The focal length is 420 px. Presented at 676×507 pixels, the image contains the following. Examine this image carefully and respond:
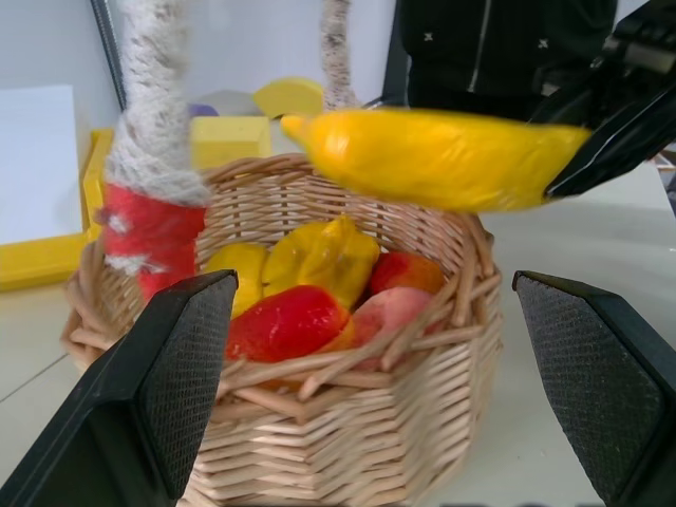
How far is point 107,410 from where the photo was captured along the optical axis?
0.184 ft

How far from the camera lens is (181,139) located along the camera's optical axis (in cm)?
12.2

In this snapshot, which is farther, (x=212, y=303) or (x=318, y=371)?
(x=318, y=371)

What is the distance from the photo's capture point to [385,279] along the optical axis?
0.816 feet

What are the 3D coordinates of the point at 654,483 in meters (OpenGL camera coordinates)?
(0.047, -0.034, -0.061)

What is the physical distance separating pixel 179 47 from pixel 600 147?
0.489ft

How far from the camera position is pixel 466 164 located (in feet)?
0.496

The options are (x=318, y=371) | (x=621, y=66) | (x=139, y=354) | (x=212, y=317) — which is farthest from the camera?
(x=621, y=66)

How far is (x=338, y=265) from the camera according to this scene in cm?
25.8

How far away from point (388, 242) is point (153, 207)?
7.45 inches

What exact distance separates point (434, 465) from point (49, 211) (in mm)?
346

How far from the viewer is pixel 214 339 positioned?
0.288ft

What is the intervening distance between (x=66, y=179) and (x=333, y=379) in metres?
0.343

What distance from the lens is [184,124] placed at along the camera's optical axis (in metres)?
0.121

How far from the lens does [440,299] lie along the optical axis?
161 mm

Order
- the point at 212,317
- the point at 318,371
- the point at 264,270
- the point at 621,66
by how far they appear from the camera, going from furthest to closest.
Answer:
the point at 264,270
the point at 621,66
the point at 318,371
the point at 212,317

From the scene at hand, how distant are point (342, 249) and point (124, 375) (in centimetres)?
20.8

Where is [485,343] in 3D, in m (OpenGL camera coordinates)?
(0.061, -0.037, -0.172)

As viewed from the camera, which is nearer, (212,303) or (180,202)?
(212,303)

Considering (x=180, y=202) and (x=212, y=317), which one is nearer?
(x=212, y=317)

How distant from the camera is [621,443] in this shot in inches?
2.57

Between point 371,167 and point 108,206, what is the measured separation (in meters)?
0.090

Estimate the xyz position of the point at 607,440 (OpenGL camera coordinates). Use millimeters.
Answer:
(45, -31, -69)
